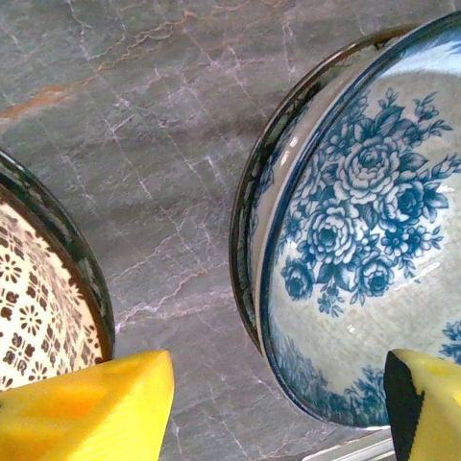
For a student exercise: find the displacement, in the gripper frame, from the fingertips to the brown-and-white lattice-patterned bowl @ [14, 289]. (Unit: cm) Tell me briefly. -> Looks like 8.1 cm left, 0.5 cm up and 2.7 cm forward.
